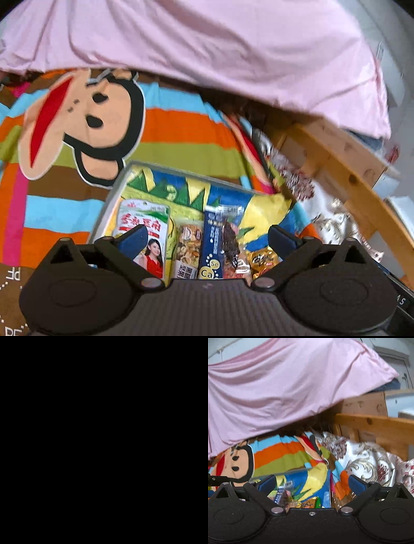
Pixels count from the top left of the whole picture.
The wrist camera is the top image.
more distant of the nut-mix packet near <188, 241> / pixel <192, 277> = the nut-mix packet near <188, 241>
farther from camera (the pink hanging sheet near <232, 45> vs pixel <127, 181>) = the pink hanging sheet near <232, 45>
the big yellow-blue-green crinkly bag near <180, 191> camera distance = 15.5 inches
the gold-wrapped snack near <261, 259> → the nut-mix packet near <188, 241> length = 5.1 inches
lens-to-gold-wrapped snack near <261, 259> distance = 11.7 inches
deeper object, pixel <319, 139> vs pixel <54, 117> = pixel <319, 139>
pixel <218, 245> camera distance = 11.5 inches
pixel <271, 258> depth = 11.7 inches
